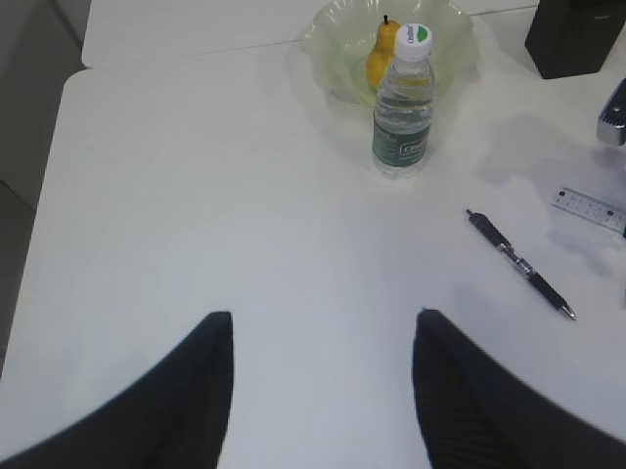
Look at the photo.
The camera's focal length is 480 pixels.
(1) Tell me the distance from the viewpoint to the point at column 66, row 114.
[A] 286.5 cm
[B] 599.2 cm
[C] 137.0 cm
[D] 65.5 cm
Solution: D
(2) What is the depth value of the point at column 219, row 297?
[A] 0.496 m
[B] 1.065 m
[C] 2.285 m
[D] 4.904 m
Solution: A
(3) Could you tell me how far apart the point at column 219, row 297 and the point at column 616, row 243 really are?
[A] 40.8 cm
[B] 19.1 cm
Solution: A
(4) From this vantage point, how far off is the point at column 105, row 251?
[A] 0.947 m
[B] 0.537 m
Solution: B
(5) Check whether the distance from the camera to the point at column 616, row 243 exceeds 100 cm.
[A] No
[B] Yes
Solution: A
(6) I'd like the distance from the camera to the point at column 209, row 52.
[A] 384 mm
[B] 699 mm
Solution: B
